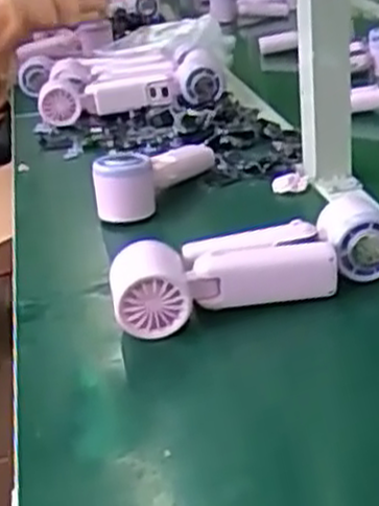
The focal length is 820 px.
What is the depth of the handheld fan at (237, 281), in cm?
61.8
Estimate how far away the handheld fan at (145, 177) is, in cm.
83.9
